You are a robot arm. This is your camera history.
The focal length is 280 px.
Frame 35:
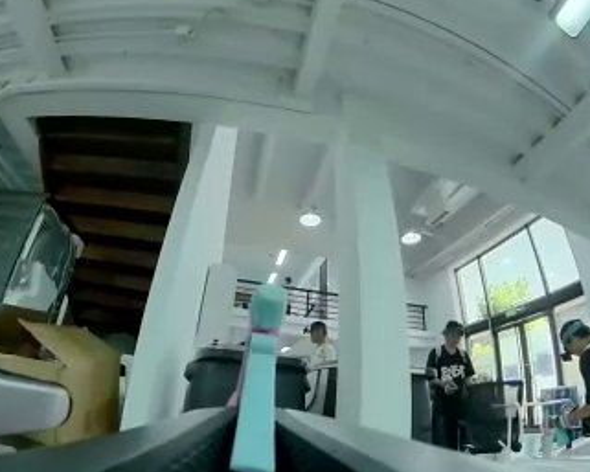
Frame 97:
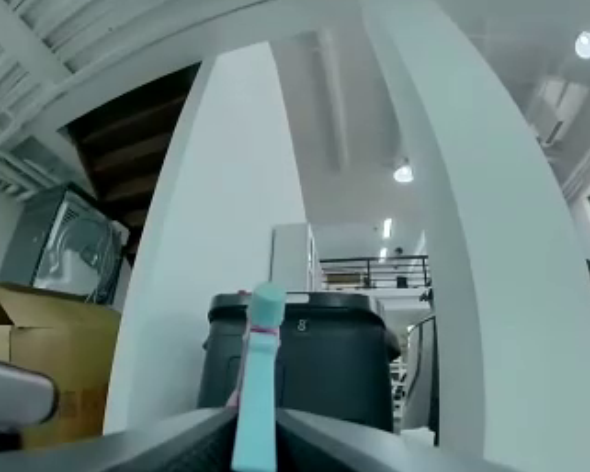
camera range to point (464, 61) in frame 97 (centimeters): 59
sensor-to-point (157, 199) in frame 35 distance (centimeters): 206
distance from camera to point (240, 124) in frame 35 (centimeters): 167
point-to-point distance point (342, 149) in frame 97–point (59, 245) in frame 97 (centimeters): 557
